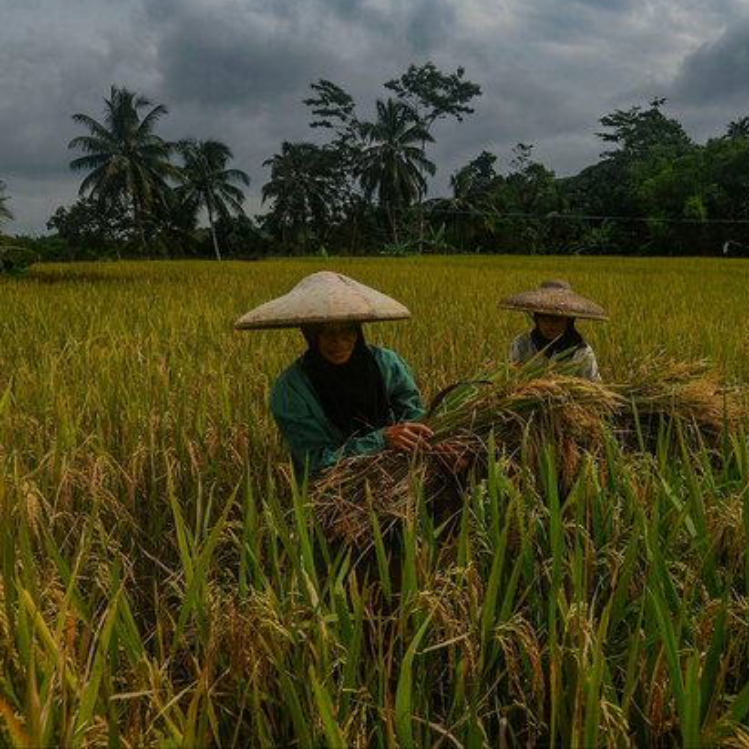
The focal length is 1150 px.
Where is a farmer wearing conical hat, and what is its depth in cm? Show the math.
Location: (339, 374)
Endpoints: (310, 276), (363, 452)
Size in the image = sqrt((363 - 310)**2 + (452 - 276)**2) = 184 px
True size ~ 64.1 cm
Distance = focal length * true size / size in the image = 1150 * 64.1 / 184 = 400.6 cm
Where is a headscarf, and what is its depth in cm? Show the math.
Location: (348, 387)
Endpoints: (310, 327), (374, 429)
Size in the image = sqrt((374 - 310)**2 + (429 - 327)**2) = 120 px
True size ~ 42.4 cm
Distance = focal length * true size / size in the image = 1150 * 42.4 / 120 = 406.3 cm
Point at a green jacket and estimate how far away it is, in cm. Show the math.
Location: (321, 430)
Endpoints: (279, 430), (418, 389)
Size in the image = sqrt((418 - 279)**2 + (430 - 389)**2) = 145 px
True size ~ 50.0 cm
Distance = focal length * true size / size in the image = 1150 * 50.0 / 145 = 396.6 cm
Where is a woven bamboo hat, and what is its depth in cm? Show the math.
Location: (323, 305)
Endpoints: (237, 319), (409, 310)
Size in the image = sqrt((409 - 237)**2 + (319 - 310)**2) = 172 px
True size ~ 56.8 cm
Distance = focal length * true size / size in the image = 1150 * 56.8 / 172 = 379.8 cm
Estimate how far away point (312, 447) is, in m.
3.963
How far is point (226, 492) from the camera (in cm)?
439.3
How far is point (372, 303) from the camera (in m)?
3.857
